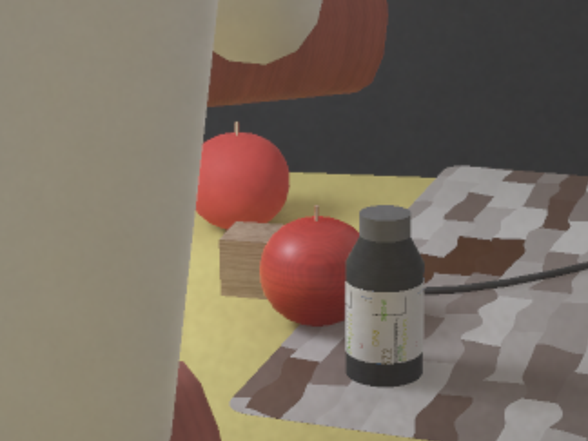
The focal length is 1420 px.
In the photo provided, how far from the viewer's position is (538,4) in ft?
4.697

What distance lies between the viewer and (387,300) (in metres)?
0.812

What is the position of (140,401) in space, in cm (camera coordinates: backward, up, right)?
(-43.9, -5.6, -4.7)

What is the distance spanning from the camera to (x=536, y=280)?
3.251 feet

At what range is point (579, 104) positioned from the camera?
1.455m

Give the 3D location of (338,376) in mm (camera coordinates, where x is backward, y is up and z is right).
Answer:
(-844, -93, 26)

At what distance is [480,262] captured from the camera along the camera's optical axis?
1.032 m

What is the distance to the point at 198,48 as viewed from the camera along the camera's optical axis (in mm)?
370

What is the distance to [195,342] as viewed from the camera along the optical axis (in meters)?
0.898

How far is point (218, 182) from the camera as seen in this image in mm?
1070

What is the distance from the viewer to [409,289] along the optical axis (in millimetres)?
814
